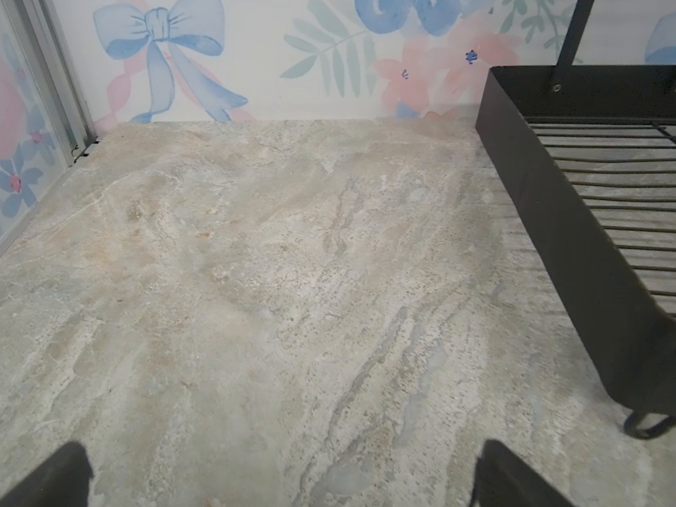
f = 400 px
**Question:** Give me the fingertip distance to the rack at [583, 262]. In cm, please.
**Answer:** Approx. 18.7 centimetres.

